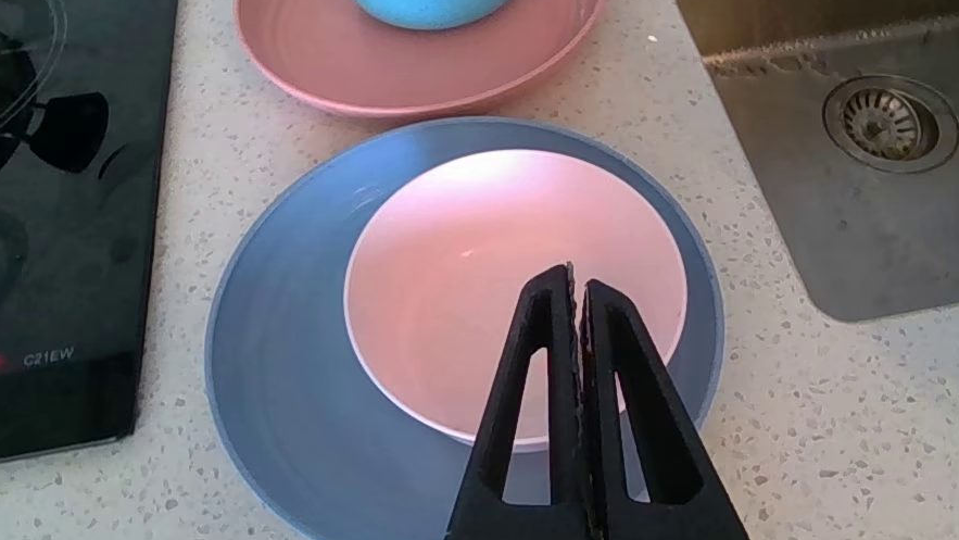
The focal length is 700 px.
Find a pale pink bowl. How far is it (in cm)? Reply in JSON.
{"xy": [500, 283], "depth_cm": 28.9}
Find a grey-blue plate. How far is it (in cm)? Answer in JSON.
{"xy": [281, 403], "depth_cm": 27.0}
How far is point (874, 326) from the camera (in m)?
0.29
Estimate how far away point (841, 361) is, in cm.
28.1
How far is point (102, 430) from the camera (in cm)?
28.0
